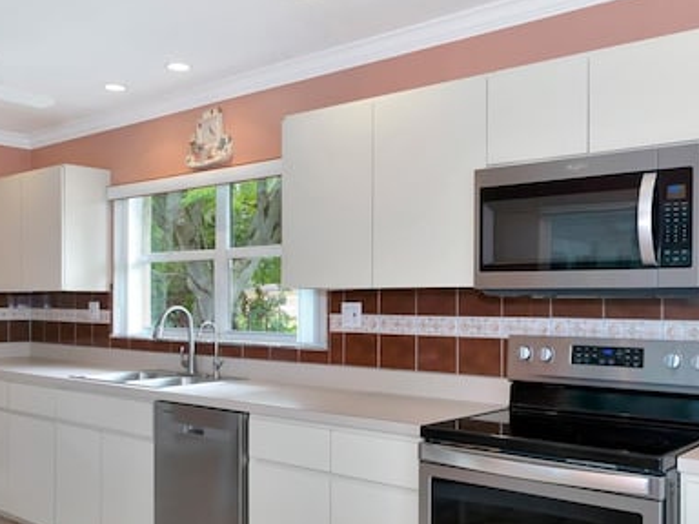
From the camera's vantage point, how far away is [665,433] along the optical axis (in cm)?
219

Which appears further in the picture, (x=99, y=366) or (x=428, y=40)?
(x=99, y=366)

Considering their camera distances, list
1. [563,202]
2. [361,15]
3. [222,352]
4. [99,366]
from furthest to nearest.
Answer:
[99,366], [222,352], [361,15], [563,202]

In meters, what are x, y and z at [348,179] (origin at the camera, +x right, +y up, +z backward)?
(0.00, 0.33, -2.95)

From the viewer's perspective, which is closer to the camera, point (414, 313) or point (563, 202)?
point (563, 202)

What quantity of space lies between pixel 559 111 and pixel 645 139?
11.8 inches

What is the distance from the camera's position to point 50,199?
460 centimetres

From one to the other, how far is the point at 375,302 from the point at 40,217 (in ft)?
8.13

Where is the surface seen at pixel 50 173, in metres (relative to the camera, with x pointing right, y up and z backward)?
(-1.80, 0.53, -4.60)

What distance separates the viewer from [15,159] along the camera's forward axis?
212 inches

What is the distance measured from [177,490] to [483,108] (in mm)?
2028

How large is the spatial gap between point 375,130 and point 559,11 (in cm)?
79

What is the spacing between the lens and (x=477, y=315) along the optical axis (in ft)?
9.51

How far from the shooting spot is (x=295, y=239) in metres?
3.15

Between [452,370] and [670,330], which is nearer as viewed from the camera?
[670,330]

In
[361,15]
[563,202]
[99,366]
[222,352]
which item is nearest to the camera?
[563,202]

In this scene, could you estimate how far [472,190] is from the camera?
2.57 metres

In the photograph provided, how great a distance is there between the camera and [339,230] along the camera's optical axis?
9.79ft

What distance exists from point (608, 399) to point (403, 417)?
69 centimetres

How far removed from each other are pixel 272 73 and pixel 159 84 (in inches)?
27.5

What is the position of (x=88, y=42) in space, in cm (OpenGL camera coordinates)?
(-114, 96, -333)

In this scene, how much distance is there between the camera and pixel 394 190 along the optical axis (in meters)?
2.79

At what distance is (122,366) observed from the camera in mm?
4504
